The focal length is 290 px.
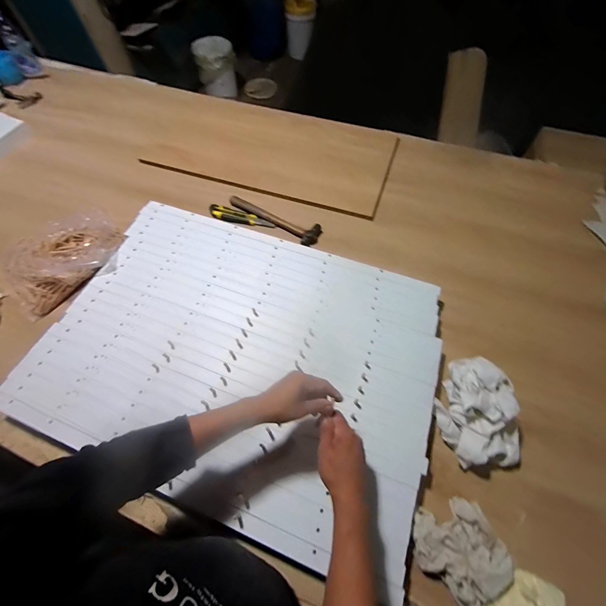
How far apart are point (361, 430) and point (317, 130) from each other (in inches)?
35.36

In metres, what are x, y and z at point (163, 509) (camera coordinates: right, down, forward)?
(-0.240, 0.355, 0.498)

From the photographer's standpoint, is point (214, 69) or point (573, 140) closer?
point (573, 140)

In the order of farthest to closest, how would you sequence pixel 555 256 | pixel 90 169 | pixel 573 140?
1. pixel 573 140
2. pixel 90 169
3. pixel 555 256

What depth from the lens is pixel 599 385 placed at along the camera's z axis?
0.60 m

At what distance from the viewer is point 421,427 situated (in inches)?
20.45

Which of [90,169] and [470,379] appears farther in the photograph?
[90,169]

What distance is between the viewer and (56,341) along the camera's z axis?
0.60 meters

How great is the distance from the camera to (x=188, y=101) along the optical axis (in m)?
1.08

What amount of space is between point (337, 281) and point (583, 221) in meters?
0.72

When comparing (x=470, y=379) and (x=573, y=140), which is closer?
(x=470, y=379)

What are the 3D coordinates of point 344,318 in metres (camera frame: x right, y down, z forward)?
(0.089, 0.034, 0.623)

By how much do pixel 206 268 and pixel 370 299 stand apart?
38.9 centimetres

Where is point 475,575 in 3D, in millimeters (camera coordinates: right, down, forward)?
(256, 405, 430)

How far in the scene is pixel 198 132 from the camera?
101.2cm

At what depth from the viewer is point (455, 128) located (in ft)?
6.65

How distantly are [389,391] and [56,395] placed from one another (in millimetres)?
631

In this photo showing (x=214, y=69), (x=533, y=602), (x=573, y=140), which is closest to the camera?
(x=533, y=602)

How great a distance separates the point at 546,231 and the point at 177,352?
3.244ft

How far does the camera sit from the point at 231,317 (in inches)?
24.58

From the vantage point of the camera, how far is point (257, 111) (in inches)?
39.92

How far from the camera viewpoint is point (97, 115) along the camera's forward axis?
1057mm

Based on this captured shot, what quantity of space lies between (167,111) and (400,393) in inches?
48.29
